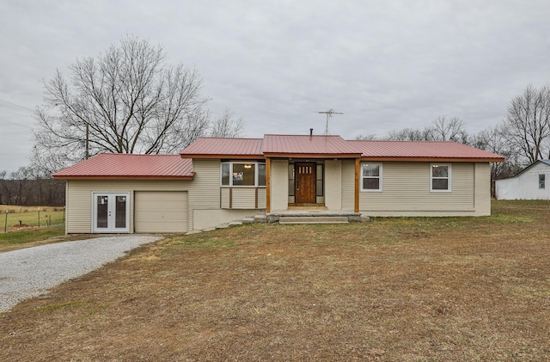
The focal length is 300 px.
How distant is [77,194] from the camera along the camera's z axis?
515 inches

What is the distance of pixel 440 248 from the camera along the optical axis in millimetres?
7398

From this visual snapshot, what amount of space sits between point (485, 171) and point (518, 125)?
99.4 feet

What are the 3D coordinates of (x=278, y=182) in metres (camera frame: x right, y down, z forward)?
(0.17, 0.08, 13.24)

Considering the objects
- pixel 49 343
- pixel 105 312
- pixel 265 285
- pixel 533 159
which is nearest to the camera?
pixel 49 343

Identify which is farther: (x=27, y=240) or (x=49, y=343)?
(x=27, y=240)

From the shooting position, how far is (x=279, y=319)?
11.8 ft

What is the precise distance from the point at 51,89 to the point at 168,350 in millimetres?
26543

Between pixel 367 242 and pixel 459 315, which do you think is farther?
pixel 367 242

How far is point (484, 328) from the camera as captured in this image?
10.5ft

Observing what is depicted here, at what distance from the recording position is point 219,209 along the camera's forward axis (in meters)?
13.3

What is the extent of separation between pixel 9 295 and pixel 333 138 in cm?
1354

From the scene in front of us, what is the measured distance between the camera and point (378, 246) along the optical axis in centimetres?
776

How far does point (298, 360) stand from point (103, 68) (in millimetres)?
27175

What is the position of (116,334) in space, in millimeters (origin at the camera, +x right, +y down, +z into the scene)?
(-1771, 1709, 3342)

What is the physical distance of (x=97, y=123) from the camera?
2367cm

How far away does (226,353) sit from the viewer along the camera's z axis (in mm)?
2836

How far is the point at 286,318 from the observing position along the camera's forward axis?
11.9 feet

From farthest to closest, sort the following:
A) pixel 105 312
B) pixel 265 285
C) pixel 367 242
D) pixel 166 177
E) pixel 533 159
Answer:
pixel 533 159 → pixel 166 177 → pixel 367 242 → pixel 265 285 → pixel 105 312

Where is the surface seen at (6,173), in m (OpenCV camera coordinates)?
(-51.13, -1.47, 56.97)

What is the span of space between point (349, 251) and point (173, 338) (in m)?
4.97

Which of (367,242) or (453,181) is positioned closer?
(367,242)

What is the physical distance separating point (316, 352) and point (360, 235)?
694 cm
